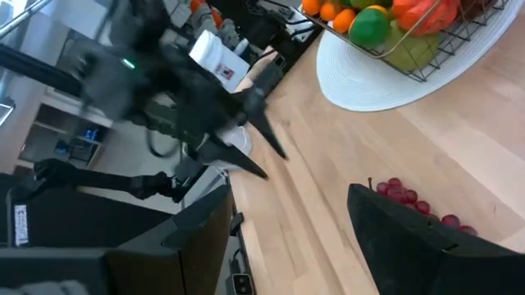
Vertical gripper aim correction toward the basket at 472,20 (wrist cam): up
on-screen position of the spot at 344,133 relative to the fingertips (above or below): above
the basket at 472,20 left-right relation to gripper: right
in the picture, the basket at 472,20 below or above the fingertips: above
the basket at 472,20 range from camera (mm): 381
